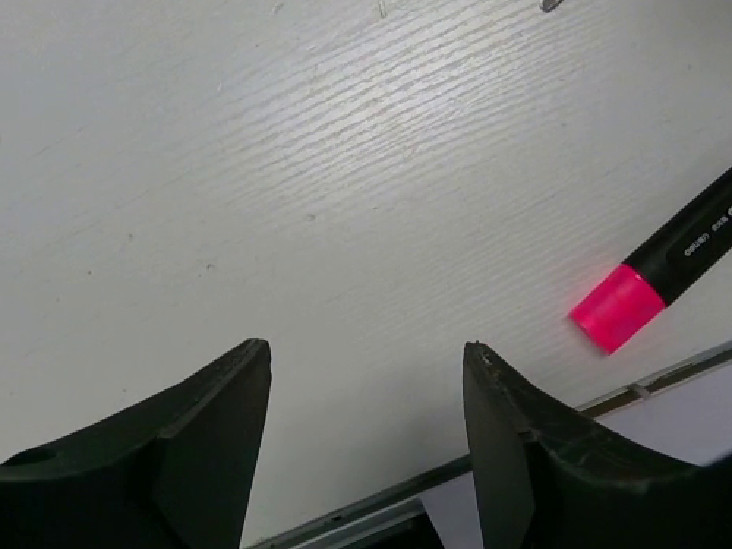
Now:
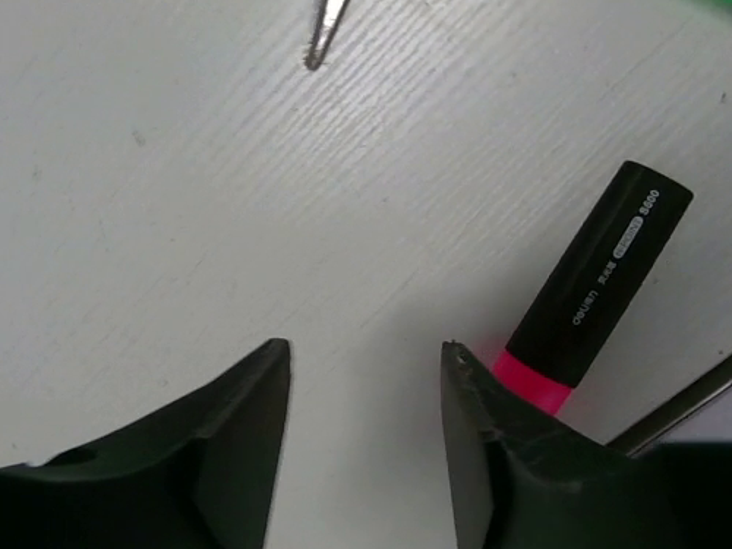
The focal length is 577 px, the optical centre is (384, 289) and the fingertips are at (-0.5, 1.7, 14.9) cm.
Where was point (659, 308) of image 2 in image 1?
out of view
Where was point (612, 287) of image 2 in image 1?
[718, 237]
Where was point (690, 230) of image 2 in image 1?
out of view
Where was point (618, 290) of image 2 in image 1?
[719, 242]
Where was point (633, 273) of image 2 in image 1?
out of view
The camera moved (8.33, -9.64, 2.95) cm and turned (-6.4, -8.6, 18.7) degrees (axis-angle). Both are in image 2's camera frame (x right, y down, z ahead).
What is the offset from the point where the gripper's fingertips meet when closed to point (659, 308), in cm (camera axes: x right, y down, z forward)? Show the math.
In image 1: out of view, so can't triangulate
Depth by eye ≈ 19.4 cm
Right of the camera = (x − centre x) × depth / focal length = (659 − 384) × 19.4 / 577 = 9.2 cm
Down from the camera = (y − centre y) × depth / focal length = (308 − 289) × 19.4 / 577 = 0.6 cm
Offset = (right, down, depth) − fingertips = (9.2, 0.6, 19.4) − (-0.5, 1.7, 14.9) = (9.7, -1.1, 4.5) cm
Between the fingers? no
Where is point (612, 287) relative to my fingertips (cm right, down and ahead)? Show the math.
In image 1: (718, 237)
Lens distortion: small
Corrected for the turn = (718, 237) rotated by (6.4, 8.6, -18.7) degrees = (804, 28)
Parallax in y = 28 − 287 = -259 px
Pixels from centre = 28 − 289 = -261 px
Depth = (focal length × move down − pixels from centre × move ahead) / parallax = (577 × (-9.64) − (-261) × 2.95) / (-259) = (-5562.28 − (-769.95)) / (-259) = -4792.33 / (-259) = 18.5 cm
Right of the camera = (x − centre x) × depth / focal length = (612 − 384) × 18.5 / 577 = 7.3 cm
Down from the camera = (y − centre y) × depth / focal length = (287 − 289) × 18.5 / 577 = -0.1 cm
Offset = (right, down, depth) − fingertips = (7.3, -0.1, 18.5) − (-0.5, 1.7, 14.9) = (7.8, -1.8, 3.6) cm
Between the fingers? no
